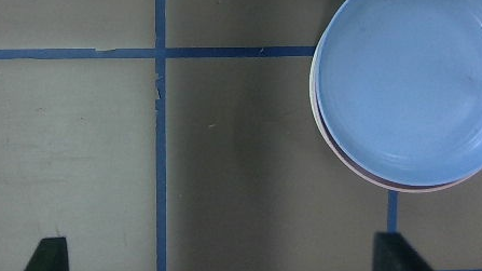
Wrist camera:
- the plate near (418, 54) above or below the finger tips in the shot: above
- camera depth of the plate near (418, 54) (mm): 503
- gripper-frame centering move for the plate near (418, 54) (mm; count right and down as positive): 226, -31
